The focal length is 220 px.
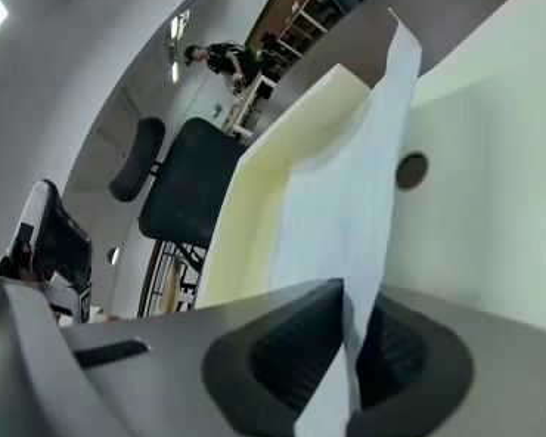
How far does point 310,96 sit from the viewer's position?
0.158 meters

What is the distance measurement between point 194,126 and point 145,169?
0.258m

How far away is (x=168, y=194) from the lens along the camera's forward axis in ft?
2.941

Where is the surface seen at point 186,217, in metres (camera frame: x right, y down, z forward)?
(-0.340, 0.003, 0.909)

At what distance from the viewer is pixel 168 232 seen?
892 millimetres

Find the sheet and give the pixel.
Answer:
(343,191)

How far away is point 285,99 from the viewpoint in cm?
50.8

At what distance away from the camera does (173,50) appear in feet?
15.492

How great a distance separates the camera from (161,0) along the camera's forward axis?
2056mm

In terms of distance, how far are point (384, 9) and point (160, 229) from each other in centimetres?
96.1

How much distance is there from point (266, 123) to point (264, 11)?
18.808 ft

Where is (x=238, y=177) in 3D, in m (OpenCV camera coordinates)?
(-0.046, -0.051, 0.295)

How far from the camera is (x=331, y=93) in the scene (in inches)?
6.01

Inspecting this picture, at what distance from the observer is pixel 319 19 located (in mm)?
3695

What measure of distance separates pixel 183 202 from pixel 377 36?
0.867 metres
